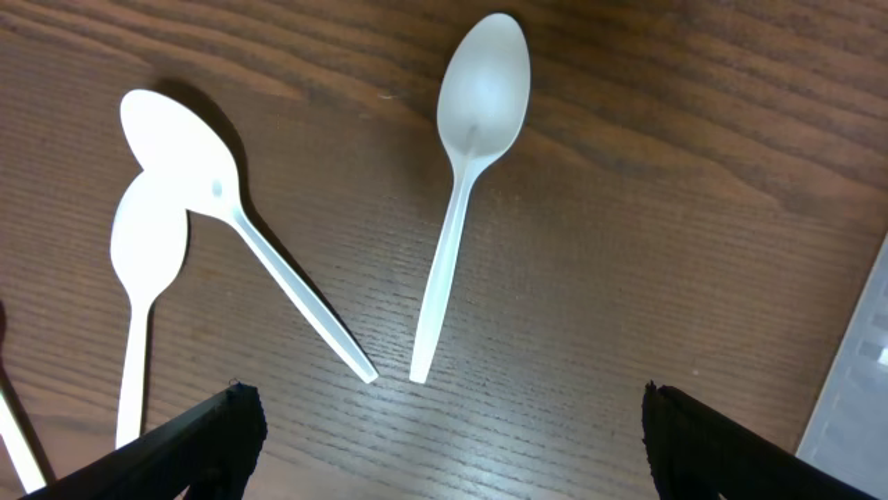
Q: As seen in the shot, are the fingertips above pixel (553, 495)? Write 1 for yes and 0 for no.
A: 1
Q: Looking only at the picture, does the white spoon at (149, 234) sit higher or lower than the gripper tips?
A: higher
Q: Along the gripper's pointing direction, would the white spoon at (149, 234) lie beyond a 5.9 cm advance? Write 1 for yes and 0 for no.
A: 1
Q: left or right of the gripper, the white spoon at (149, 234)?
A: left
